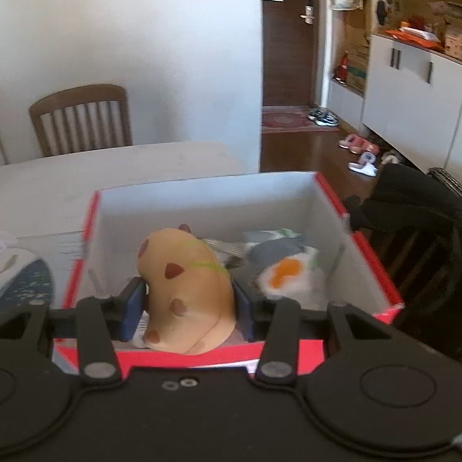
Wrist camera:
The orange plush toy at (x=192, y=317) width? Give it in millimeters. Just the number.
36

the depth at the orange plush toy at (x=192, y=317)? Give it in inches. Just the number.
4.4

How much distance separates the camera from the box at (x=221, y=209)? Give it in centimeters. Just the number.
37.9

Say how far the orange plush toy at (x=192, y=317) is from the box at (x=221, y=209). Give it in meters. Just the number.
0.273

